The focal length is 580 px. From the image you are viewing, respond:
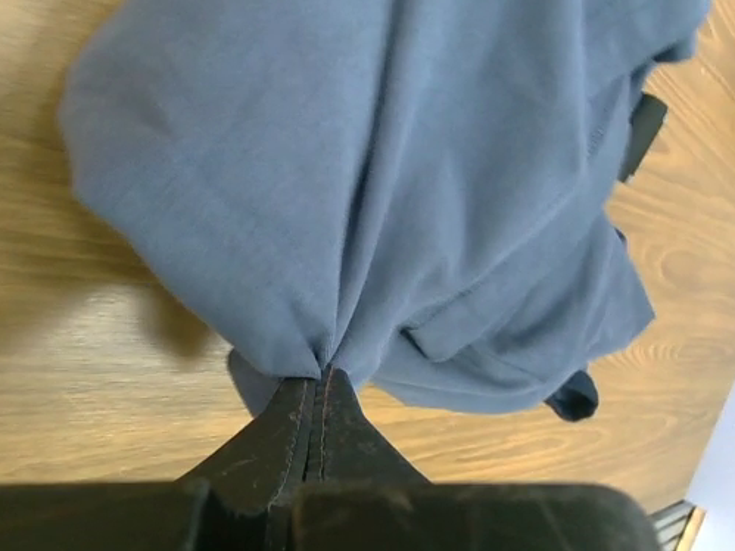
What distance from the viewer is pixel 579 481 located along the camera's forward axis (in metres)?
0.458

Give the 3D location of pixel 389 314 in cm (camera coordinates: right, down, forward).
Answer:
(0.6, 1.2, 17.3)

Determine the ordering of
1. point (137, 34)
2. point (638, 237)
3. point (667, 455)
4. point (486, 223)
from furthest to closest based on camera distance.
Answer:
point (667, 455)
point (638, 237)
point (486, 223)
point (137, 34)

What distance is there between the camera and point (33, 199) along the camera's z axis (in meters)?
0.143

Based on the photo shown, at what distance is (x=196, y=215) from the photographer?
0.450ft

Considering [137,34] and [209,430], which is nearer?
[137,34]

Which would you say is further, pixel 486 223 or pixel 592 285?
pixel 592 285

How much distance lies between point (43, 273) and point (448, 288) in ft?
0.395

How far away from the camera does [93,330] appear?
162 millimetres

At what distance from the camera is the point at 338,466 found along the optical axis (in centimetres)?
8.0

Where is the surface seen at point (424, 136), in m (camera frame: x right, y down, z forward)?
(0.018, -0.044, 0.185)

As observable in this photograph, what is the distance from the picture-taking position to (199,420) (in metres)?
0.196

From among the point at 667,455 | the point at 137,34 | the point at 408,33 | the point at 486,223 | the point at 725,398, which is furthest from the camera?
the point at 725,398

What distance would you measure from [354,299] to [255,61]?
67 millimetres

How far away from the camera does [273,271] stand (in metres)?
0.143

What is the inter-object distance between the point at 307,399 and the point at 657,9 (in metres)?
0.207

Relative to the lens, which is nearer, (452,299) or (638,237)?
(452,299)

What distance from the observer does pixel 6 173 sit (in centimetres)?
13.8

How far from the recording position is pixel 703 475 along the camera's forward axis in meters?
0.755

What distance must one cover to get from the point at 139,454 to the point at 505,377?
0.471 ft

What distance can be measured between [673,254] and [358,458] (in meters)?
0.433

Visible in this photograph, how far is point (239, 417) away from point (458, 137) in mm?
124

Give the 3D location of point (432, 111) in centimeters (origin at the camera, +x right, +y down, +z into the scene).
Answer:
(2.0, -5.1, 18.6)
